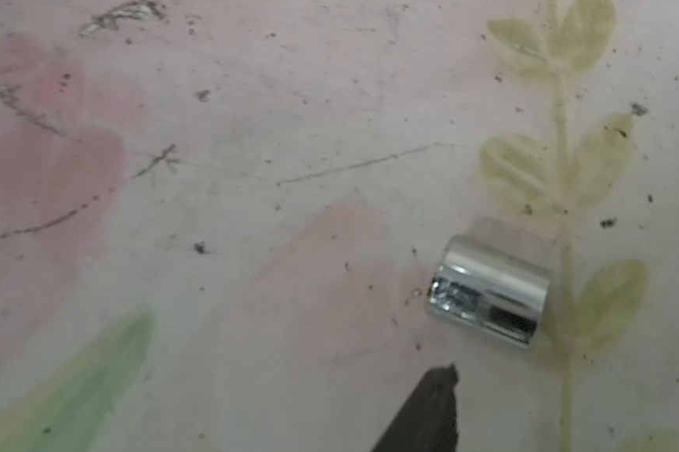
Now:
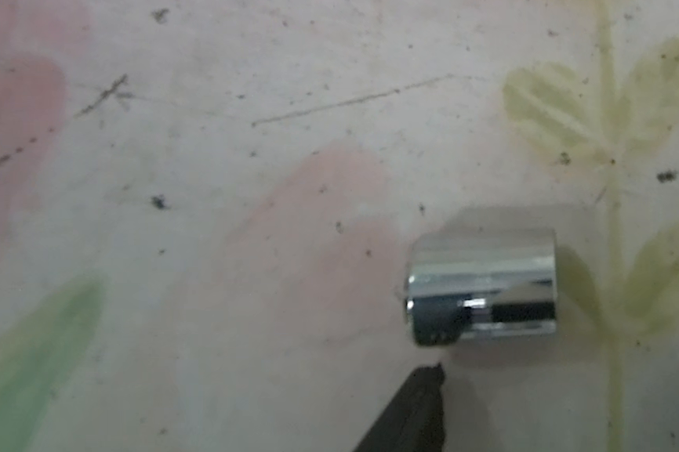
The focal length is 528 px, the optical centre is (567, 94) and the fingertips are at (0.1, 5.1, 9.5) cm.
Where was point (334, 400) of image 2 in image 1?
[342, 407]
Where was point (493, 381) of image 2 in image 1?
[470, 388]
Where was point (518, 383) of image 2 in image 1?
[490, 389]
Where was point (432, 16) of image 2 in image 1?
[423, 96]
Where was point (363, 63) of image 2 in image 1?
[368, 134]
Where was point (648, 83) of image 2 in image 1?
[594, 149]
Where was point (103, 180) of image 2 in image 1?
[154, 230]
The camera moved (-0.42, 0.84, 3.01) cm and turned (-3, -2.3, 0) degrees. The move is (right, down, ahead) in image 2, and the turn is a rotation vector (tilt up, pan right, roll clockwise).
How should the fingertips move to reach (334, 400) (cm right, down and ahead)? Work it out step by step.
In image 1: (342, 407)
Lens distortion: small
With the camera's turn undone = (342, 407) rotated by (3, 2.3, 0) degrees = (373, 366)
Parallax in x = 373 − 334 = 39 px
Pixels from centre = 373 − 567 = -194 px
Depth = (focal length × move right − pixels from centre × move ahead) ÷ parallax = (528 × (-0.42) − (-194) × 3.01) ÷ 39 = (-221.76 − (-583.94)) ÷ 39 = 362.18 ÷ 39 = 9.3 cm
Right of the camera ≈ -4.1 cm
Down from the camera ≈ 5.0 cm
From the fingertips = (right, down, depth) − fingertips = (-4.1, 5.0, 9.3) − (0.1, 5.1, 9.5) = (-4.2, -0.1, -0.2) cm
If I closed now, would that point be between the fingertips? maybe
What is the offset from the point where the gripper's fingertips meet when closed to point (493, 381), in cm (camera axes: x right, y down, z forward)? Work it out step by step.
In image 1: (470, 388)
Lens distortion: small, but non-square pixels can throw off triangulation
Depth by eye ≈ 10.0 cm
Right of the camera ≈ -1.4 cm
Down from the camera ≈ 5.1 cm
From the fingertips = (right, down, depth) − fingertips = (-1.4, 5.1, 10.0) − (0.1, 5.1, 9.5) = (-1.5, 0.0, 0.5) cm
If I closed now, would that point be between the fingertips? yes
